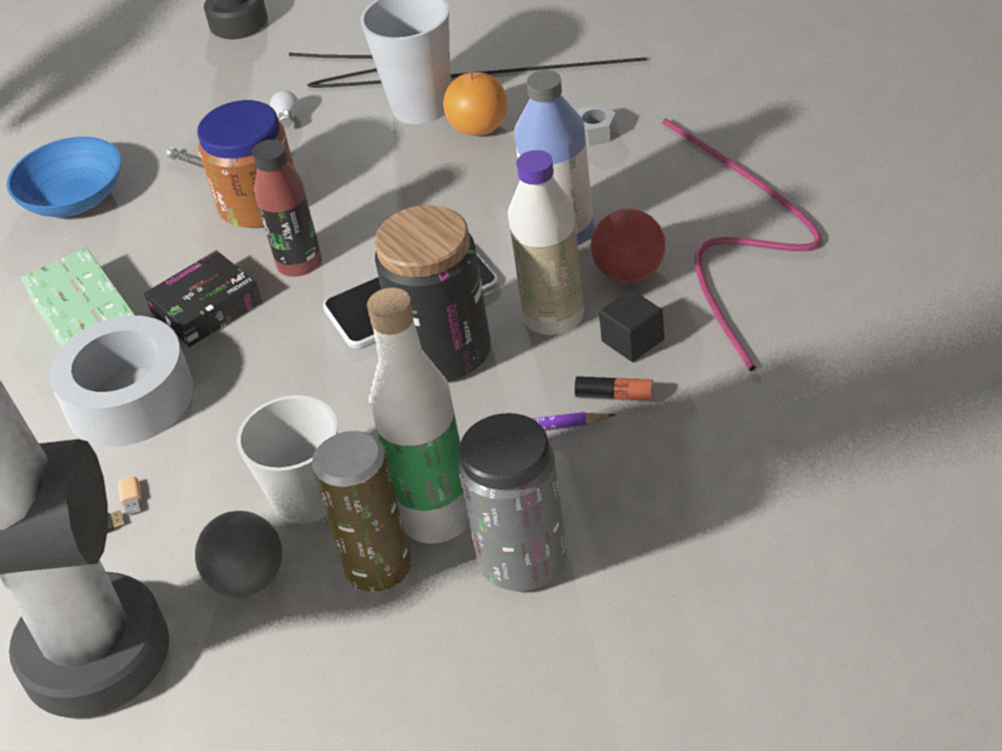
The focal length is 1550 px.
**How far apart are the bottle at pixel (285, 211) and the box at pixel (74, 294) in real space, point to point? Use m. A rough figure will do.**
0.2

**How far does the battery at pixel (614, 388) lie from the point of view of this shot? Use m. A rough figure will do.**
1.3

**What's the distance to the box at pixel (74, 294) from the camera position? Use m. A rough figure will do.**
1.4

